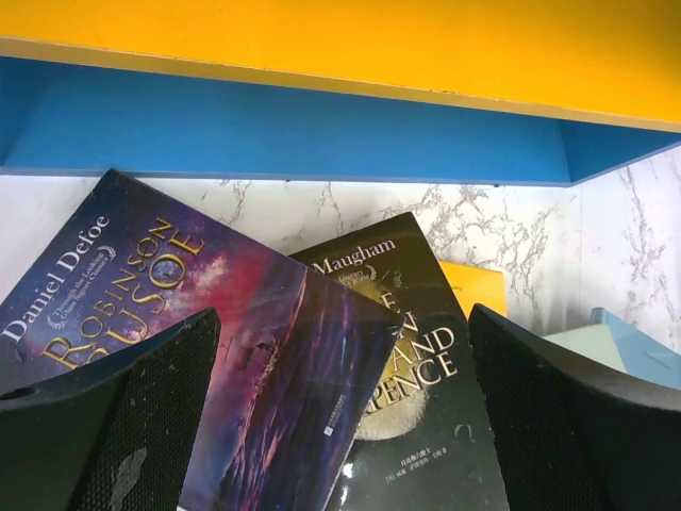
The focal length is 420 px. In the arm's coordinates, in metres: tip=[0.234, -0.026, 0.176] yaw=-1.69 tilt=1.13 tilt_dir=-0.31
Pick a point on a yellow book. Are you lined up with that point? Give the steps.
Yellow book: at (474, 284)
Where the gripper would land if lowered straight down: (272, 325)
Error right in the picture ~ 0.172 m
Error up in the picture ~ 0.038 m
Picture right, in the arm's axes = (cos(yaw), sin(yaw)) = (cos(-1.69), sin(-1.69)) = (-0.119, -0.993)
Picture up, in the arm's axes = (-sin(yaw), cos(yaw)) = (0.993, -0.119)
Move = error right * picture right + error up * picture up = 0.172 * (-0.119, -0.993) + 0.038 * (0.993, -0.119) = (0.017, -0.175) m
New position = tip + move = (0.234, -0.026) + (0.017, -0.175) = (0.251, -0.201) m
Distance to move = sqrt(0.017**2 + (-0.175)**2) = 0.176 m
Lined up (within 0.02 m)? 0.176 >= 0.02, so no
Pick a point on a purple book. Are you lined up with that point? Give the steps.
Purple book: at (138, 261)
Where the gripper would land if lowered straight down: (272, 325)
Error right in the picture ~ -0.081 m
Error up in the picture ~ 0.040 m
Picture right, in the arm's axes = (cos(yaw), sin(yaw)) = (cos(-1.69), sin(-1.69)) = (-0.119, -0.993)
Picture up, in the arm's axes = (-sin(yaw), cos(yaw)) = (0.993, -0.119)
Move = error right * picture right + error up * picture up = -0.081 * (-0.119, -0.993) + 0.040 * (0.993, -0.119) = (0.049, 0.076) m
New position = tip + move = (0.234, -0.026) + (0.049, 0.076) = (0.283, 0.050) m
Distance to move = sqrt(0.049**2 + 0.076**2) = 0.090 m
Lined up (within 0.02 m)? 0.090 >= 0.02, so no
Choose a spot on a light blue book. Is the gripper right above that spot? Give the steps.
Light blue book: at (649, 361)
Where the gripper would land if lowered straight down: (272, 325)
Error right in the picture ~ 0.355 m
Error up in the picture ~ -0.027 m
Picture right, in the arm's axes = (cos(yaw), sin(yaw)) = (cos(-1.69), sin(-1.69)) = (-0.119, -0.993)
Picture up, in the arm's axes = (-sin(yaw), cos(yaw)) = (0.993, -0.119)
Move = error right * picture right + error up * picture up = 0.355 * (-0.119, -0.993) + (-0.027) * (0.993, -0.119) = (-0.069, -0.349) m
New position = tip + move = (0.234, -0.026) + (-0.069, -0.349) = (0.165, -0.375) m
Distance to move = sqrt((-0.069)**2 + (-0.349)**2) = 0.356 m
Lined up (within 0.02 m)? 0.356 >= 0.02, so no
